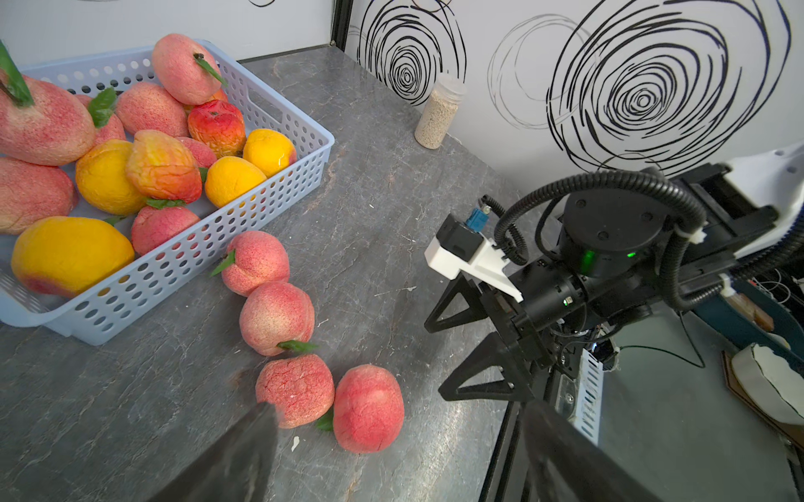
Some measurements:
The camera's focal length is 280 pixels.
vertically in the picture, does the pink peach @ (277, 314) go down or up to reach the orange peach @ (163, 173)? up
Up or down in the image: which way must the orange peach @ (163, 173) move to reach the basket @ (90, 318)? down
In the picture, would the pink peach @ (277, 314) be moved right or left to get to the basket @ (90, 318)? left
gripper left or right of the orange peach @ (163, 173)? right
